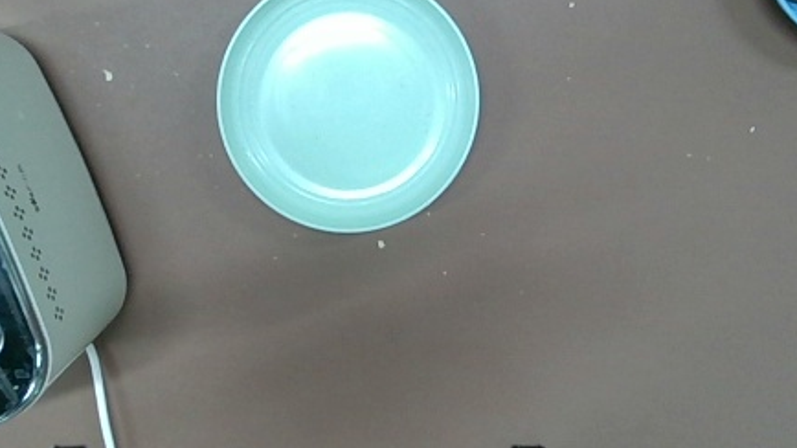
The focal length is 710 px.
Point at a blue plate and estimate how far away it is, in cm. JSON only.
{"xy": [347, 74], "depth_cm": 55.0}
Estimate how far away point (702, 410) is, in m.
0.605
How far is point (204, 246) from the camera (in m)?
0.578
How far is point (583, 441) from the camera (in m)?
0.608
